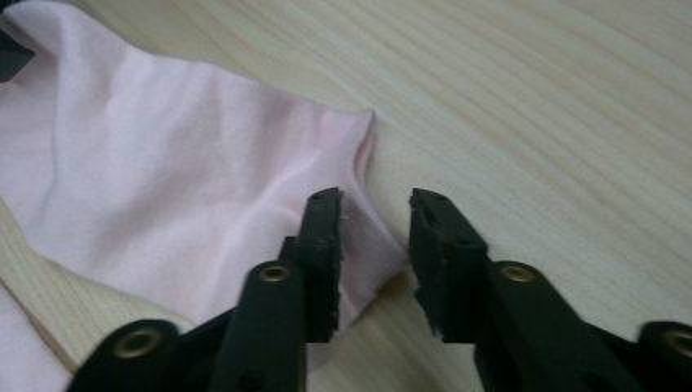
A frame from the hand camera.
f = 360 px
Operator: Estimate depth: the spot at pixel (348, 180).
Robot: 10.7 cm
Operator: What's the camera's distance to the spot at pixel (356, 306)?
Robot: 11.3 cm
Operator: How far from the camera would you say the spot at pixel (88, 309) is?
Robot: 11.8 cm
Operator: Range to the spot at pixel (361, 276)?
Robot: 9.8 cm
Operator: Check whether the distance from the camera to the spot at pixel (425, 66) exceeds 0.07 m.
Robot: yep
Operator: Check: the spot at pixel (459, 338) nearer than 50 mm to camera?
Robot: nope
